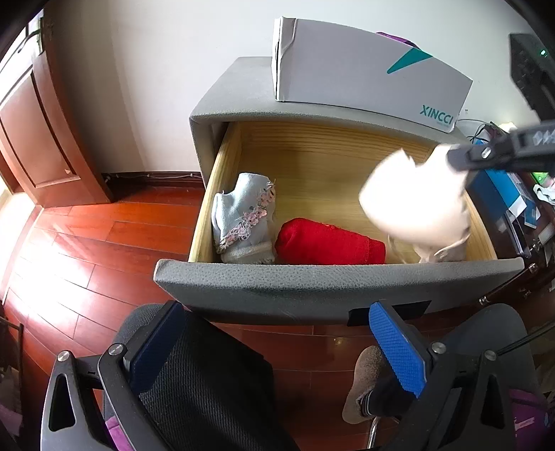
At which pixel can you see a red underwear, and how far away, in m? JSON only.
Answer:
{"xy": [328, 241], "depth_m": 0.234}

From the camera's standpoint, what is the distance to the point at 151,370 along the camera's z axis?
0.207ft

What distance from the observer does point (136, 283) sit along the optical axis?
2.103 feet

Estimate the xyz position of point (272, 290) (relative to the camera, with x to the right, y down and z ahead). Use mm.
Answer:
(-3, 42, 138)

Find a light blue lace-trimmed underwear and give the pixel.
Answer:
(243,216)

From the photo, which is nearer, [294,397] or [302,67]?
[302,67]

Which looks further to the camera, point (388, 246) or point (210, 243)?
point (388, 246)

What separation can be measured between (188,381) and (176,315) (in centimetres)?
7.3

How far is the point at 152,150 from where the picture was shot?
2.532 ft

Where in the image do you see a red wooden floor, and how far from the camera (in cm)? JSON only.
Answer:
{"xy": [100, 245], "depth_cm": 71.4}

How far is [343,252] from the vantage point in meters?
0.233

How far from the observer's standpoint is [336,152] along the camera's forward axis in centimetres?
39.6

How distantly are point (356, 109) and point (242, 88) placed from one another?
0.165 m

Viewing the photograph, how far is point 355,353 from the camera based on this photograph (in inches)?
21.97

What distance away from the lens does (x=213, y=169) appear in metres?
0.255

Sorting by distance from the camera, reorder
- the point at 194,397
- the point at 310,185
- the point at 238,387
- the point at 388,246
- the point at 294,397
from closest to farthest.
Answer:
1. the point at 194,397
2. the point at 238,387
3. the point at 388,246
4. the point at 310,185
5. the point at 294,397

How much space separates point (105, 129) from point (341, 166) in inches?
37.37

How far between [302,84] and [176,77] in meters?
0.559

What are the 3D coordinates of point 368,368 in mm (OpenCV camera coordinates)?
(252, 390, 473)

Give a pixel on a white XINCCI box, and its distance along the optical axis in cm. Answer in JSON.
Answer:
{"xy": [367, 74], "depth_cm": 20.3}

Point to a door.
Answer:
(36, 137)

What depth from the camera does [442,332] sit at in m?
0.553
